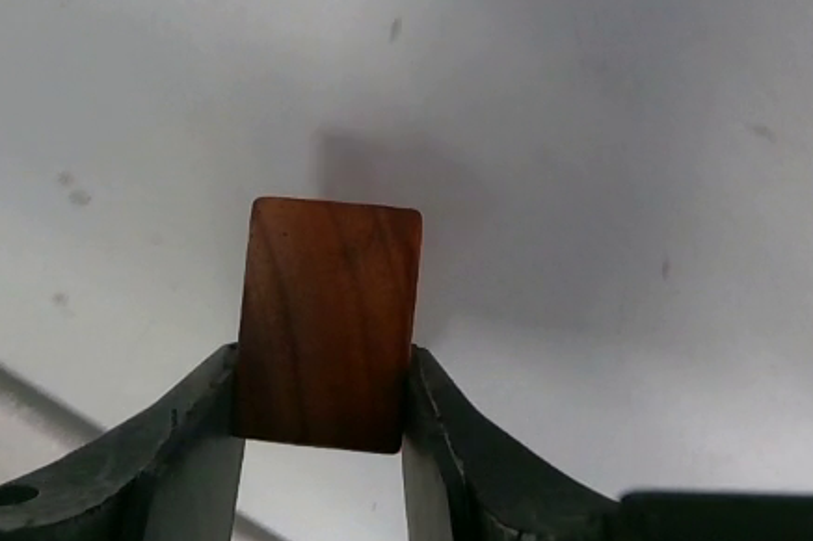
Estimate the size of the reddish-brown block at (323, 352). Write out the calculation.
Actual size ≈ 4.3 cm
Opposite edges: (315, 444), (338, 203)
Size in pixels = √((338 - 315)² + (444 - 203)²) = 242 px
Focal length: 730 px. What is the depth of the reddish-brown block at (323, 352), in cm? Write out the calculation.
Depth = focal length · actual size / size in pixels = 730 · 4.3 / 242 = 13.0 cm
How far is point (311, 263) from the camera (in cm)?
12.7
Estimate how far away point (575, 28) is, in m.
0.12
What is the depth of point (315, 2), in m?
0.12
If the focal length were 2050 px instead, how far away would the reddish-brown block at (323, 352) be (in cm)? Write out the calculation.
Depth = focal length · actual size / size in pixels = 2050 · 4.3 / 242 = 36.4 cm
